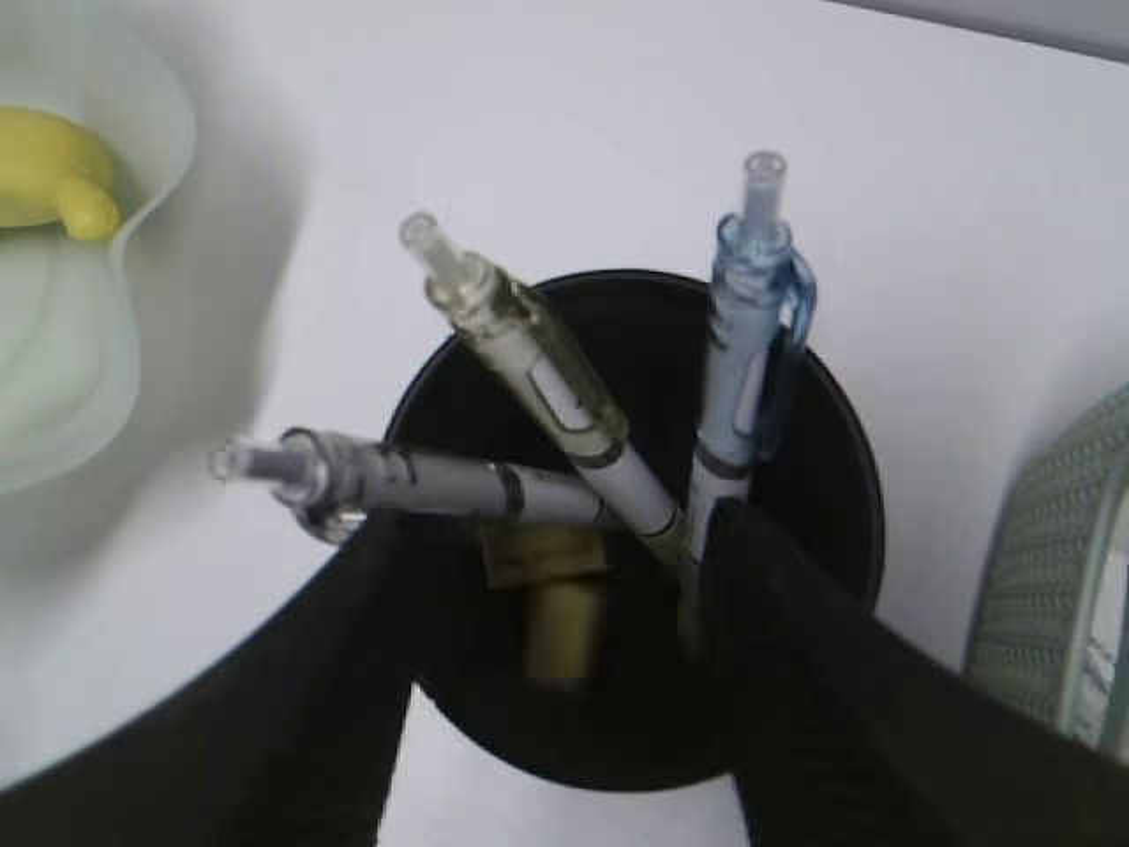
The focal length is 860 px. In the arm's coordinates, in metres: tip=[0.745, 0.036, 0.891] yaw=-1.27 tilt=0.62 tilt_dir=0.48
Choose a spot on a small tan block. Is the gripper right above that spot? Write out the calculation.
Small tan block: pixel (556, 592)
Spot straight below the gripper: (593, 566)
Gap right in the picture ≈ -0.008 m
Gap up in the picture ≈ -0.006 m
Picture right, in the arm's axes = (cos(yaw), sin(yaw)) = (cos(-1.27), sin(-1.27)) = (0.296, -0.955)
Picture up, in the arm's axes = (-sin(yaw), cos(yaw)) = (0.955, 0.296)
Move = gap right · picture right + gap up · picture up = -0.008 · (0.296, -0.955) + (-0.006) · (0.955, 0.296) = (-0.008, 0.006) m
New position = tip + move = (0.745, 0.036) + (-0.008, 0.006) = (0.737, 0.042) m
Length of the move = √((-0.008)² + 0.006²) = 0.010 m
Lined up (within 0.02 m)? 0.010 < 0.02, so yes
